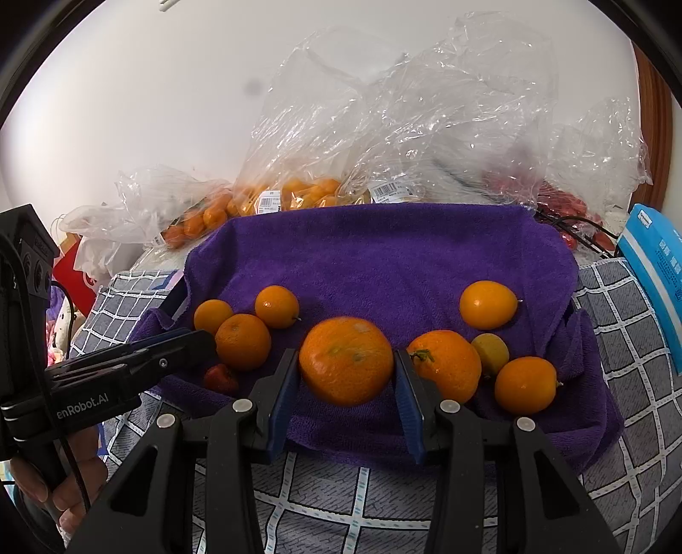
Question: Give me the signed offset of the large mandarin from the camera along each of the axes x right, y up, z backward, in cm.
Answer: 0.0, -2.7, -9.9

